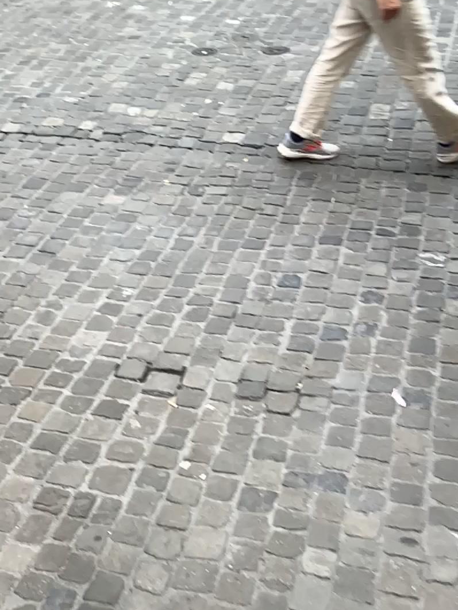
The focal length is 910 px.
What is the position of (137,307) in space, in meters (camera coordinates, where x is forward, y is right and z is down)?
(3.29, -0.33, 0.01)

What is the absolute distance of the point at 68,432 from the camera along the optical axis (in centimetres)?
270

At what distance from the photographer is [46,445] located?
2647mm

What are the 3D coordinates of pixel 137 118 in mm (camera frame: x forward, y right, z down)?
(4900, -494, -995)

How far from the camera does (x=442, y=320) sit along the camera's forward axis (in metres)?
3.20

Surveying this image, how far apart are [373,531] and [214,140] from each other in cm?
271

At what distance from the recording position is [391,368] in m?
2.97

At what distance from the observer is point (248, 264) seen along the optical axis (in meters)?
3.54

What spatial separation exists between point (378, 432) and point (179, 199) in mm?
1723

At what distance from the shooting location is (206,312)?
3.26m

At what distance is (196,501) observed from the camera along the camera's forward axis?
8.07ft

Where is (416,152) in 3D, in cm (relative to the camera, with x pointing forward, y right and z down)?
(449, 90, -73)

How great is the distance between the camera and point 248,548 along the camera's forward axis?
91.1 inches

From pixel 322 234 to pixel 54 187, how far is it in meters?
1.28

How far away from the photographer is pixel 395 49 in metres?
3.96
